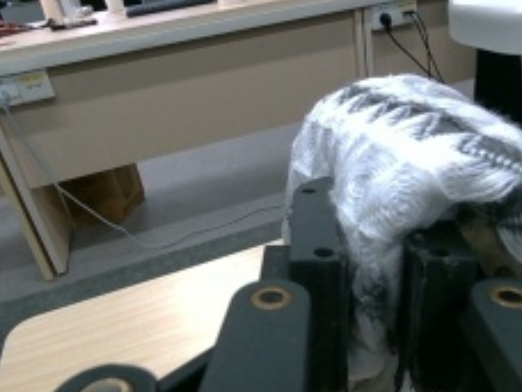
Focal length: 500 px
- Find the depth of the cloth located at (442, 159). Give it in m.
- 0.08 meters
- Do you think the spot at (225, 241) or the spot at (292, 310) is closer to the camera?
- the spot at (292, 310)
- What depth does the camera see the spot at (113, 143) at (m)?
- 1.65 meters
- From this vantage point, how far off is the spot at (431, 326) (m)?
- 0.08 meters
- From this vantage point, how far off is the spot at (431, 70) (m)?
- 1.74 meters
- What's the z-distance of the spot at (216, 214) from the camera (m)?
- 1.99 meters
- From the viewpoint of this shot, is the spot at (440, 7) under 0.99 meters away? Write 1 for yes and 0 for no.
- 0
